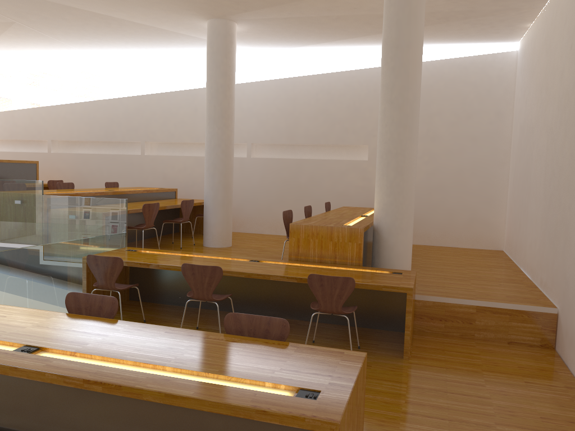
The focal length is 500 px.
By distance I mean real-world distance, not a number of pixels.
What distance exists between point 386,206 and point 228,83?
3.22 meters

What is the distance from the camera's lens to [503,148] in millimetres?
7847

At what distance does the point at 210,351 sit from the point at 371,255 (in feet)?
11.8

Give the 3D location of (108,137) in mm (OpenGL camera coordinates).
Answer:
(-3540, 1539, -9857)

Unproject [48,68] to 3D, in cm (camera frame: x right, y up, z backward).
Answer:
(-495, 304, -1029)

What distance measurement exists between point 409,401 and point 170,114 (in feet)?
24.7

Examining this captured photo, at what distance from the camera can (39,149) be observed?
10.6 meters

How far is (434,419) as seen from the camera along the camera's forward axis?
122 inches

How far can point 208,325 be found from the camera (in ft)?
15.9

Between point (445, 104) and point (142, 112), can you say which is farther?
point (142, 112)

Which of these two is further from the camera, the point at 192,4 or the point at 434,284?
the point at 192,4

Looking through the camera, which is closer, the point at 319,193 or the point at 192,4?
the point at 192,4

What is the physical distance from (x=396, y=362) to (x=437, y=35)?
521cm

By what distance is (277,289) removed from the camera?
515 cm

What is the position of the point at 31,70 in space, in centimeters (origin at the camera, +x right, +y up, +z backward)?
(-536, 302, -1041)

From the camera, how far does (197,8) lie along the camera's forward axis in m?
6.66

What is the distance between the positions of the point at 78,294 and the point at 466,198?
650 centimetres

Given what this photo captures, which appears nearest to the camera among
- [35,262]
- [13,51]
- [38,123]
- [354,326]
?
[35,262]

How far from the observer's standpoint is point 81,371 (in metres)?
2.18

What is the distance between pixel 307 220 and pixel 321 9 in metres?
2.83

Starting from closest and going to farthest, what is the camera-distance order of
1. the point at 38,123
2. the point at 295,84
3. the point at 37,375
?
the point at 37,375, the point at 295,84, the point at 38,123

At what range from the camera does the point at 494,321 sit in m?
4.60

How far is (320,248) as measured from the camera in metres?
5.04
